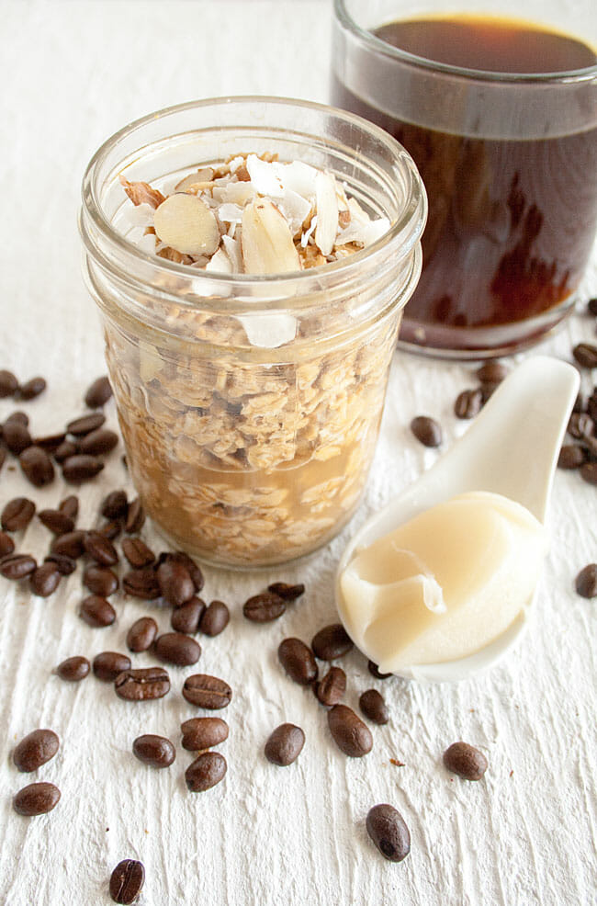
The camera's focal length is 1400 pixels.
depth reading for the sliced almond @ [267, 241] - 29.3 centimetres
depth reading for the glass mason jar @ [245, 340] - 29.0 centimetres
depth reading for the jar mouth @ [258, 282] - 27.9 centimetres
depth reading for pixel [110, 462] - 38.2 centimetres
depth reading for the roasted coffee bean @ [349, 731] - 31.7 centimetres
